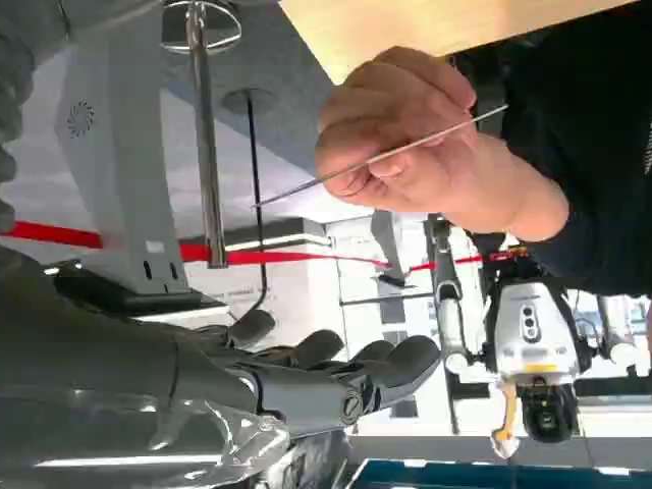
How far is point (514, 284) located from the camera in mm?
1677

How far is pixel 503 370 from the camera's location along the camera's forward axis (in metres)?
1.653

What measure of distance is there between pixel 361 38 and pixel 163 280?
0.823 meters

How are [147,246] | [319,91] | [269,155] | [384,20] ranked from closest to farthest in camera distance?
[384,20], [147,246], [319,91], [269,155]

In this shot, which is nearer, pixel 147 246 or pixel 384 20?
pixel 384 20

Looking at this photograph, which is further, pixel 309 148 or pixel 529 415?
pixel 309 148

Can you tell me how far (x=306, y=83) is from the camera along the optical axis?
211.7 centimetres

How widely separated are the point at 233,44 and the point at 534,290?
58.31 inches

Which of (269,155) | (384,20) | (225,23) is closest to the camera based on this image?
(384,20)

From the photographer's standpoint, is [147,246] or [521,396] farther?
[521,396]

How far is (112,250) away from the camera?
1.044 m

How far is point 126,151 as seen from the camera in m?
1.099

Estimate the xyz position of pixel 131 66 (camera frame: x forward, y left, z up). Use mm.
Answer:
(1160, 523, 479)

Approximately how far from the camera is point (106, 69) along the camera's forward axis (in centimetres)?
108.1

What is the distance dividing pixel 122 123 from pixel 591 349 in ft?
5.634

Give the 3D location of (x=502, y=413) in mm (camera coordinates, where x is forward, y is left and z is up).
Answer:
(1645, -651, -624)

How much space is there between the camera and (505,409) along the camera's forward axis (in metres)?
1.639

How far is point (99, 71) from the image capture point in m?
1.085

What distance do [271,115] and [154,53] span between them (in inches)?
47.29

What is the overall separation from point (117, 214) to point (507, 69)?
0.915 meters

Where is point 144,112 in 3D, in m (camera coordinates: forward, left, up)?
(1.181, 0.497, 0.361)

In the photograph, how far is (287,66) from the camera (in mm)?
1943

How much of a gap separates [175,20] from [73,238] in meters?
0.972
